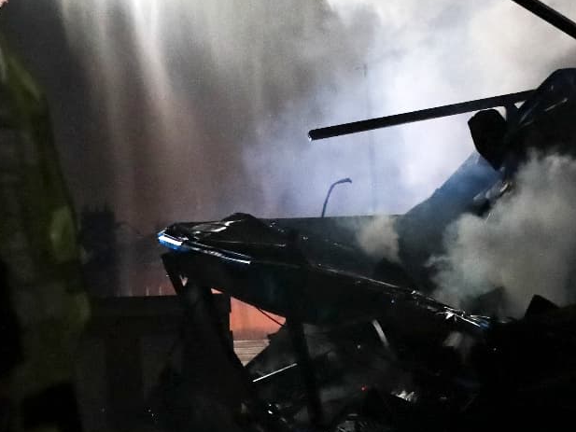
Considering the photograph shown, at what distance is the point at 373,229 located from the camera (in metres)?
10.1

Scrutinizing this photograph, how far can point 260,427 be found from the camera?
857cm

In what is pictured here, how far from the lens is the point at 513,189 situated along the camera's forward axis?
8.36 meters

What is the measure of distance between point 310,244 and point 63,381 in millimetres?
7416

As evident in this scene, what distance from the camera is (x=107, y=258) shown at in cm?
5541

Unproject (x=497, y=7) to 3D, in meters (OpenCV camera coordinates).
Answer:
(2.41, -2.40, 15.19)

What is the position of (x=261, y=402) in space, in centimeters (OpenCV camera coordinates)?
(-17, 122, 863)

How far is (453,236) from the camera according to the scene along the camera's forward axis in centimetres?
908

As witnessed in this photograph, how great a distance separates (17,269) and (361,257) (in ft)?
25.4

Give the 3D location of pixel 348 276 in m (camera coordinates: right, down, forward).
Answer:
(0.32, 0.32, 7.06)

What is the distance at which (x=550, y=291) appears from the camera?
7724 mm

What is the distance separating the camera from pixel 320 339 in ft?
33.4

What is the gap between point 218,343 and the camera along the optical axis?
893cm

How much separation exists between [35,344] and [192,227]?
6.60 meters

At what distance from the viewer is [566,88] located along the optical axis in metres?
8.39
